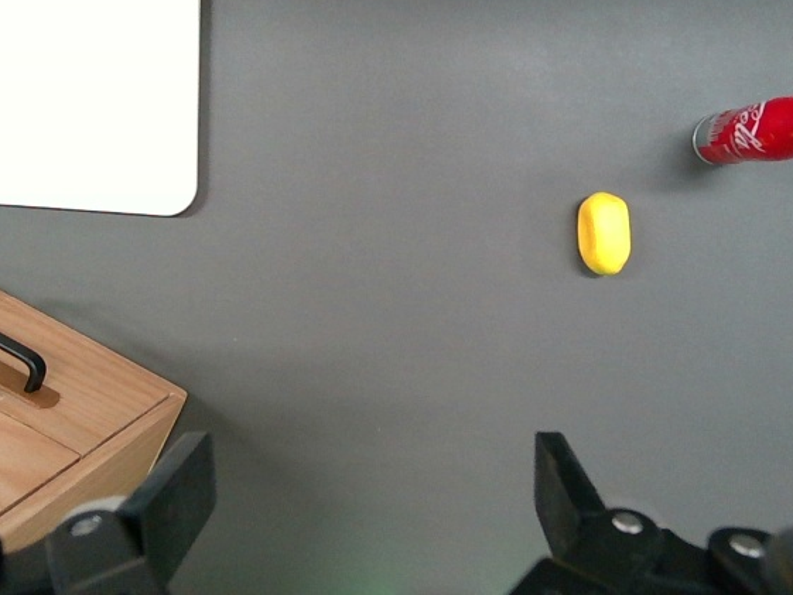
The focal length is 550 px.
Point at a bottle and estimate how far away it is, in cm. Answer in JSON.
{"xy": [778, 129], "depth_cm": 41.5}
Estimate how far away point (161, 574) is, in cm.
11.1
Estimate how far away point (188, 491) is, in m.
0.124
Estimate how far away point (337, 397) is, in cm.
59.9
